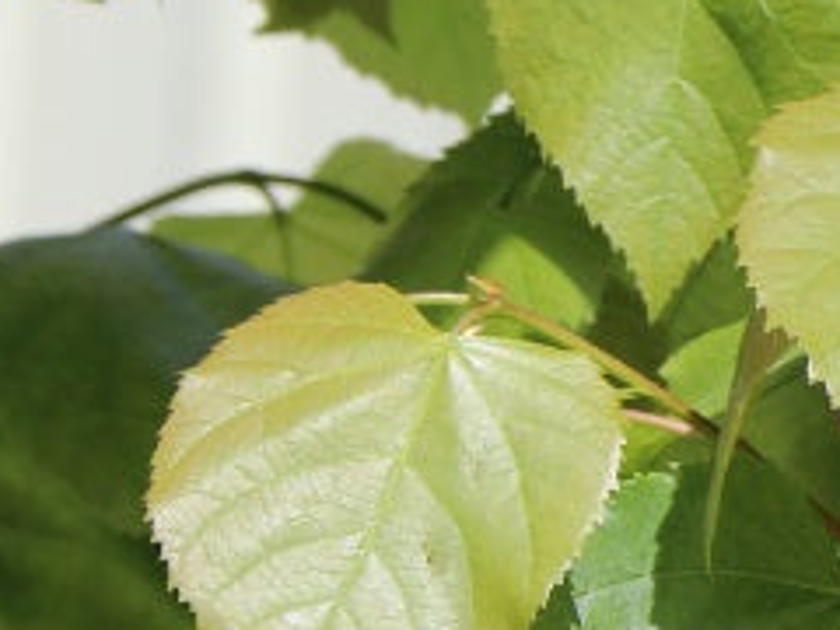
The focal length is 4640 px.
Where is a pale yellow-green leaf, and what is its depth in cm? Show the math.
Location: (376, 498)
Edge pixels: (173, 572), (614, 407)
Apparent size = sqrt((614 - 173)^2 + (572 - 407)^2) = 471 px
Physical size: about 8.6 cm
Distance from the camera = focal length * physical size / apparent size = 4640 * 8.6 / 471 = 84.7 cm
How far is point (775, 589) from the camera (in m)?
0.911
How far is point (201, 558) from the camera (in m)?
0.840
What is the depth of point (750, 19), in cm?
90.0
